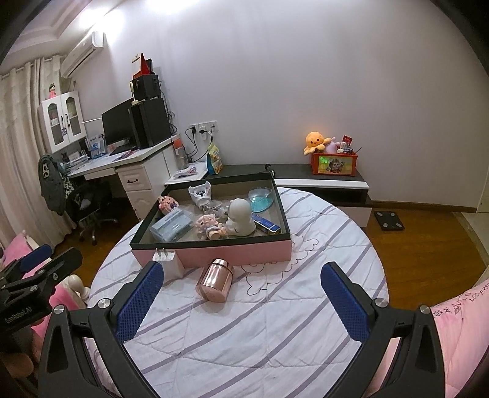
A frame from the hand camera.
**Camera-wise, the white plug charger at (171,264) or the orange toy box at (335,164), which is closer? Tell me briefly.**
The white plug charger is nearer.

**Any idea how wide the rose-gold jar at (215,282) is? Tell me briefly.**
Somewhere near 1.7 in.

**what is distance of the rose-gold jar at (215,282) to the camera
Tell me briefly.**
Looks like 9.4 in.

